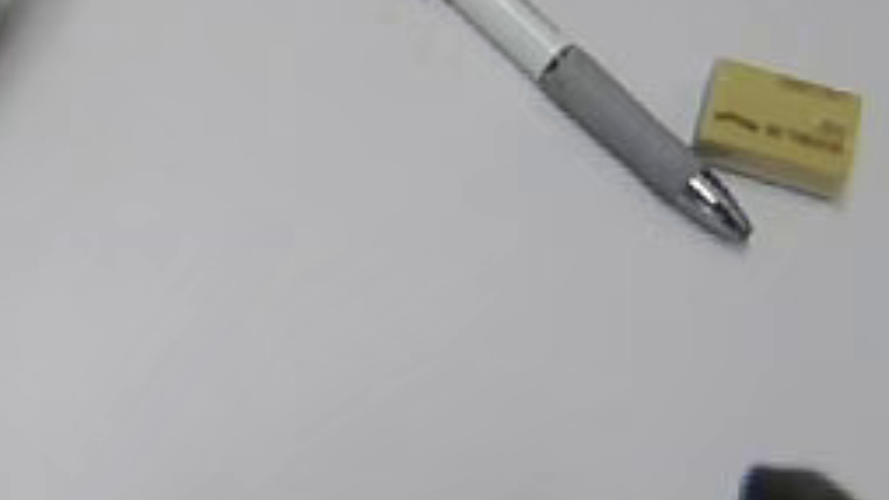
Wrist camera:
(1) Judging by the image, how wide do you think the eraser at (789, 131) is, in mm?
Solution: 32 millimeters.
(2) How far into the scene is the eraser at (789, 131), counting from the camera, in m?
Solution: 0.368 meters.
